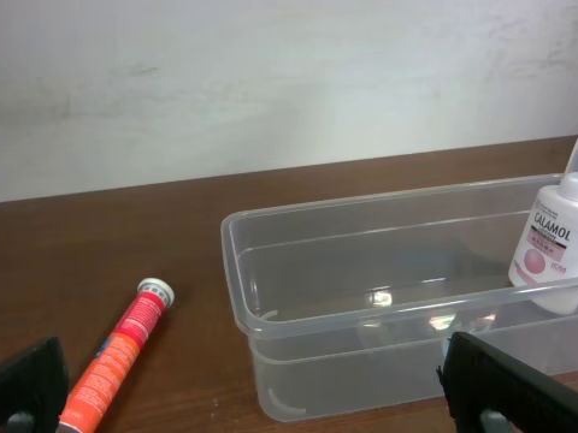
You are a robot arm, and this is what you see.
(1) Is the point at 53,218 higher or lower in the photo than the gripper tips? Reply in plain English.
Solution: In the photo, the point at 53,218 appears higher than the gripper tips.
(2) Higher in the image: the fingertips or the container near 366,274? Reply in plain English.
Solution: The container near 366,274 is higher in the image.
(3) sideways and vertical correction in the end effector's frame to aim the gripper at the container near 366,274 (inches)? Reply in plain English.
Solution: To line the gripper up with the container near 366,274 in its own frame, it should move 3.9 in right and 5.3 in down.
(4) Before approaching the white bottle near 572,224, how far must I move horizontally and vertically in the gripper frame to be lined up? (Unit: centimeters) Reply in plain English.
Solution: Aligning the claw with the white bottle near 572,224 in gripper coordinates takes 24.4 cm right and 6.4 cm down.
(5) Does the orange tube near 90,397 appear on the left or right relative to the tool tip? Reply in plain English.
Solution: For alignment with the orange tube near 90,397, the direction of travel is left.
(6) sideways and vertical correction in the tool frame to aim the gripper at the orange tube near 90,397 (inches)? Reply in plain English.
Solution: Aligning the claw with the orange tube near 90,397 in the gripper frame takes 4.4 in left and 5.9 in down.
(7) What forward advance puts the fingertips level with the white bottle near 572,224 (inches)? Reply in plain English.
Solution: The approach-axis offset between the TCP and the white bottle near 572,224 is 7.8 in.
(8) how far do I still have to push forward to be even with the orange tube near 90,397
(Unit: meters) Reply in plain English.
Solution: Moving straight along its axis, the tool tip reaches the level of the orange tube near 90,397 after 0.109 m.
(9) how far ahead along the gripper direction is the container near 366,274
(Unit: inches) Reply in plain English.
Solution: Ignoring sideways offset, the container near 366,274 is ahead of the fingertips along the gripper's pointing direction by 9.1 in.
